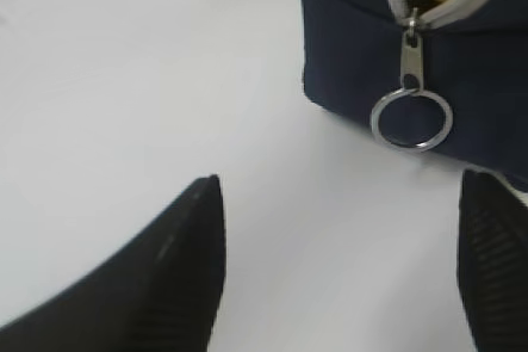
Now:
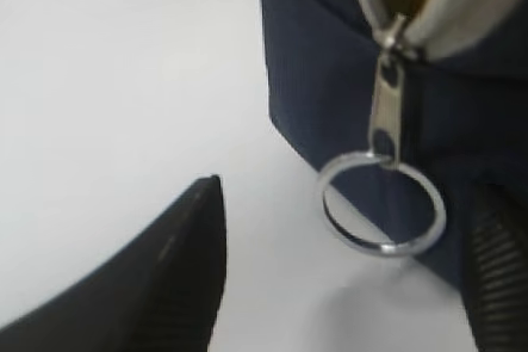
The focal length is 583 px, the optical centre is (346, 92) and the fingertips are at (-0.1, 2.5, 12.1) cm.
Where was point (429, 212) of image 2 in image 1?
[441, 118]
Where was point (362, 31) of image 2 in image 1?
[389, 20]
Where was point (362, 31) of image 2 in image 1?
[389, 20]
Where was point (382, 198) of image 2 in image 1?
[407, 116]
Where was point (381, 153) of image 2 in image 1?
[410, 88]
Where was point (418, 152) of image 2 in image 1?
[432, 82]
